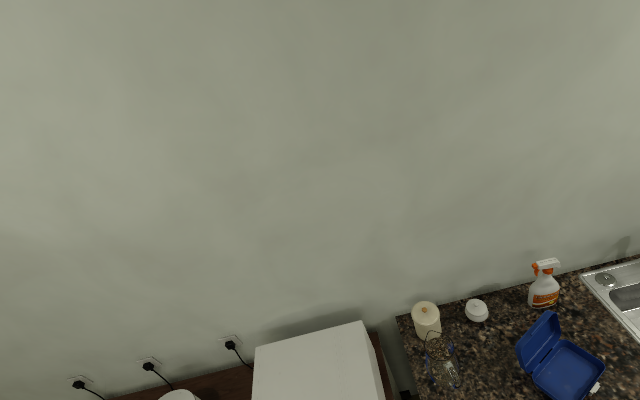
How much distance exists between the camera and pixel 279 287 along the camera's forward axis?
130.0 cm

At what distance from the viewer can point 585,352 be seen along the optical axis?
1.13m

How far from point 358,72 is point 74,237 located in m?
1.03

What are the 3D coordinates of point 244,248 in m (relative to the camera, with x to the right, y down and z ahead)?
(-0.268, 0.172, 1.154)

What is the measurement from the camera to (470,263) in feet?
4.31

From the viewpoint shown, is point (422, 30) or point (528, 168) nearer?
point (422, 30)

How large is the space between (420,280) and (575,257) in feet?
2.13

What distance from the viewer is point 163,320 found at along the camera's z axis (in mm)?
1363

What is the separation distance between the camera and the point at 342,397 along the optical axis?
1103mm

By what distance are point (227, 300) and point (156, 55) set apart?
0.93m

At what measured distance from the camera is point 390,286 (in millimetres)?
1358

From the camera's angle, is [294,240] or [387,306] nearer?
[294,240]

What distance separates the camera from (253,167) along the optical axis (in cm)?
96.0

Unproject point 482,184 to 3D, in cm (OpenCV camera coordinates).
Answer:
(53.7, -5.1, 107.3)

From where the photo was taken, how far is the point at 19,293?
1.19 metres

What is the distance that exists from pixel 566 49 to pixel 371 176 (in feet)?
1.95

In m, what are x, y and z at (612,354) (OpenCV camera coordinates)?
(1.023, 0.540, 1.137)

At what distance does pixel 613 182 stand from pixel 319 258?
1054 millimetres

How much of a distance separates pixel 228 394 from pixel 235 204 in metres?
1.03

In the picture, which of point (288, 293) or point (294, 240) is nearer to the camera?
point (294, 240)

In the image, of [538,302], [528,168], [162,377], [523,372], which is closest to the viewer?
[528,168]

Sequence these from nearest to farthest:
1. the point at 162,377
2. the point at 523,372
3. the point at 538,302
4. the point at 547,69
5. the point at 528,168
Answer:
the point at 547,69, the point at 528,168, the point at 523,372, the point at 538,302, the point at 162,377

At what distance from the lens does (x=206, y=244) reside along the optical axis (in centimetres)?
112.7
